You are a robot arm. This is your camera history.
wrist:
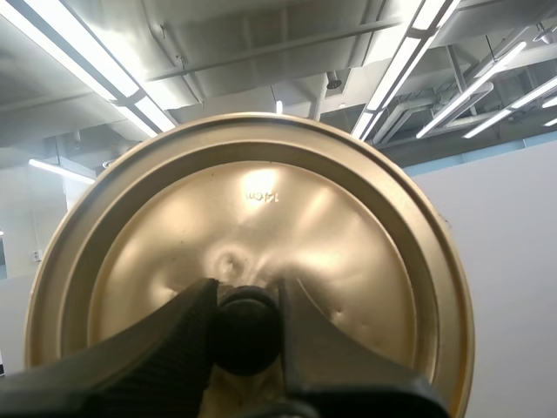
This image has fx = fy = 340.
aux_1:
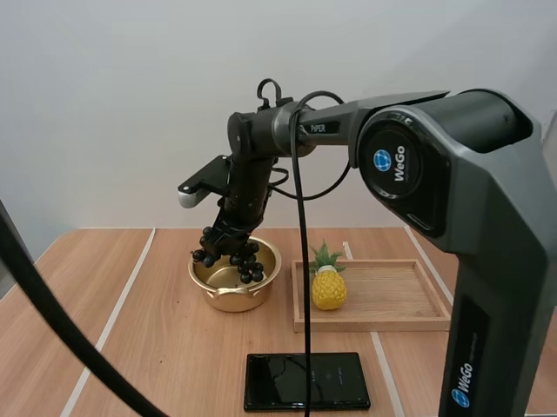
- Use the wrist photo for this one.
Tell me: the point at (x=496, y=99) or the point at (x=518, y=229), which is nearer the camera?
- the point at (x=518, y=229)
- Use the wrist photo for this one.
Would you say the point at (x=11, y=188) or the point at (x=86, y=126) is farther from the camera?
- the point at (x=11, y=188)
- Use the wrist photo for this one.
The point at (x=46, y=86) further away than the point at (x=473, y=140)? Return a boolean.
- false
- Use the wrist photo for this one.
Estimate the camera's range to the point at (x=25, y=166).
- 12.1 feet
